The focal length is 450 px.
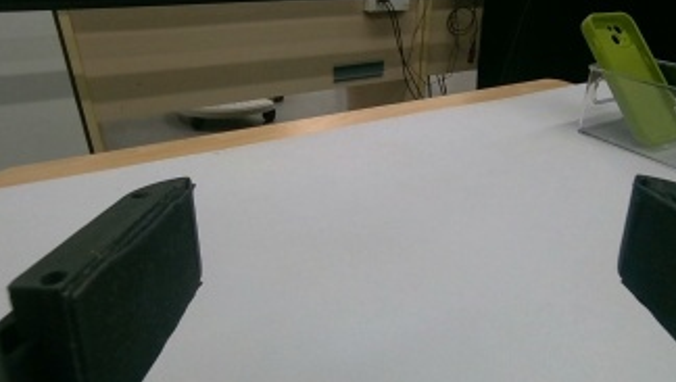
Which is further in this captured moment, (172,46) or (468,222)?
(172,46)

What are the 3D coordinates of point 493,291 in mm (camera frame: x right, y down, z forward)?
(90, 58, 262)

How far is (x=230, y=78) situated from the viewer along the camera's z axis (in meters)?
1.454

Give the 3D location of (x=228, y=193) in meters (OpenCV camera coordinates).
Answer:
(-0.087, 0.001, 0.368)

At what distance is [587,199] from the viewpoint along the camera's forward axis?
1.159 ft

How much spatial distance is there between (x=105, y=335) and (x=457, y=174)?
1.176ft

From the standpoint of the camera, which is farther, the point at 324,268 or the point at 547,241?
the point at 547,241

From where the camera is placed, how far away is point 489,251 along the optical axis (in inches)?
11.62

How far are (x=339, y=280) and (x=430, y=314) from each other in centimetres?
5.7

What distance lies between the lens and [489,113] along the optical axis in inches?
21.03

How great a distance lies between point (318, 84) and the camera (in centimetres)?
159.7

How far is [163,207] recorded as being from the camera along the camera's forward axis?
0.083 metres

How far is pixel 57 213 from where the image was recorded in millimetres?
342

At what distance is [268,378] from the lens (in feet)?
0.701

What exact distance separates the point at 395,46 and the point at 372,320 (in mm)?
1546

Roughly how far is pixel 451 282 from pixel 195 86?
4.317 ft

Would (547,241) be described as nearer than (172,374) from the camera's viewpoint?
No
